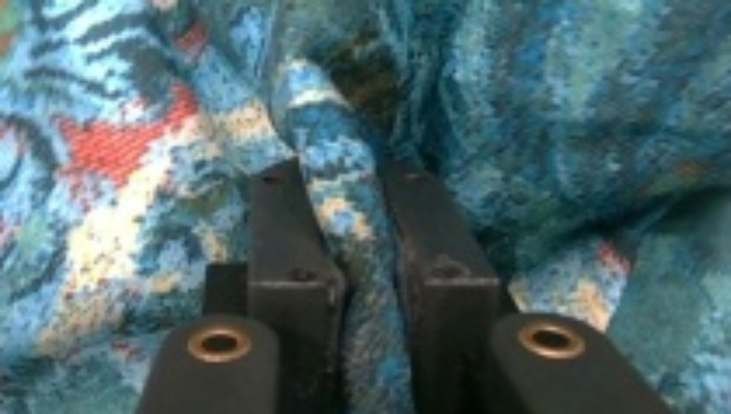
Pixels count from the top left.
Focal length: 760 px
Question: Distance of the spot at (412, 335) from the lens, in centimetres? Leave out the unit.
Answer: 7.9

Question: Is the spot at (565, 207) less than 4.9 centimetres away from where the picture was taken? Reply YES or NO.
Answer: NO

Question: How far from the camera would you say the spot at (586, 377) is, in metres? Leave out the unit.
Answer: 0.067

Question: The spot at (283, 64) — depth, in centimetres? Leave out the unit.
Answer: 9.3

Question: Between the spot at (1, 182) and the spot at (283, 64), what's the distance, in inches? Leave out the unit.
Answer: 1.6

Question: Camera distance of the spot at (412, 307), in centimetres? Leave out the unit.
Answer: 7.8

